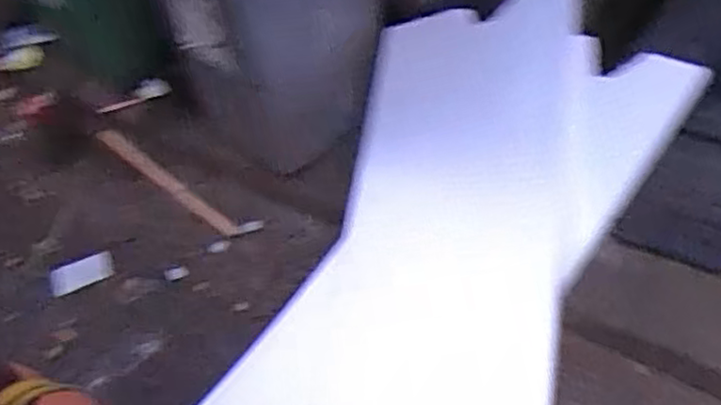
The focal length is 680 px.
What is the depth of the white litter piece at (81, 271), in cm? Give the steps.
Opposite edges: (50, 286), (113, 261)
Physical span ≈ 16.9 cm
Apparent span = √((113 − 50)² + (286 − 261)²) = 68 px
Depth = focal length × physical span ÷ apparent span = 680 × 16.9 ÷ 68 = 169.0 cm
